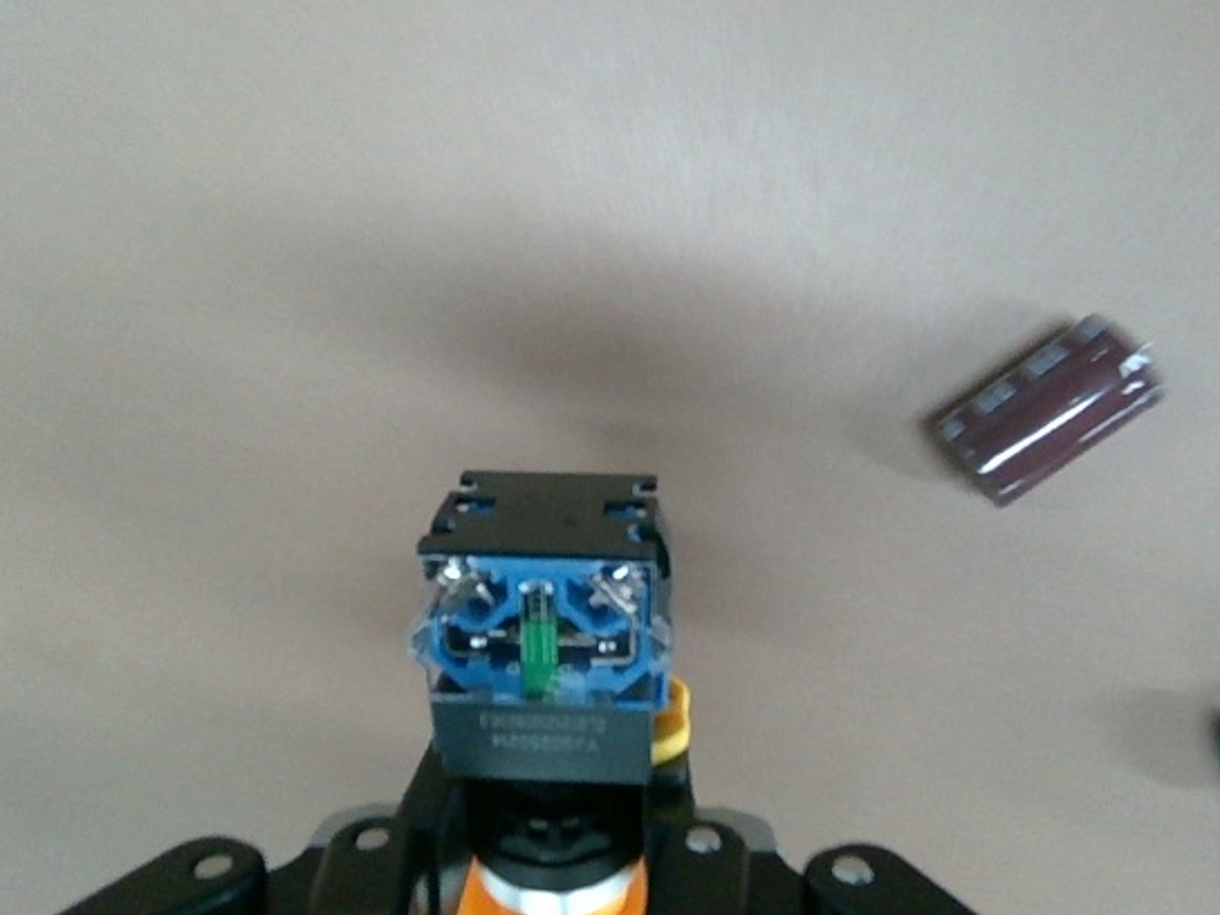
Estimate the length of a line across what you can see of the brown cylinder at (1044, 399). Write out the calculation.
Actual span ~ 3.2 cm
Opposite edges: (1015, 357), (1081, 453)
Span in the image = sqrt((1081 - 1015)**2 + (453 - 357)**2) = 116 px
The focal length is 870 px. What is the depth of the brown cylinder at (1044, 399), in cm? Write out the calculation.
Distance from the camera = focal length * actual span / span in the image = 870 * 3.2 / 116 = 24.0 cm
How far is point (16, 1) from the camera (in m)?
0.240
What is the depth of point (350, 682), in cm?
28.9
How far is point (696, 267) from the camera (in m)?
0.250
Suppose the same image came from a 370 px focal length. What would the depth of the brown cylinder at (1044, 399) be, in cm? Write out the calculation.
Distance from the camera = focal length * actual span / span in the image = 370 * 3.2 / 116 = 10.2 cm
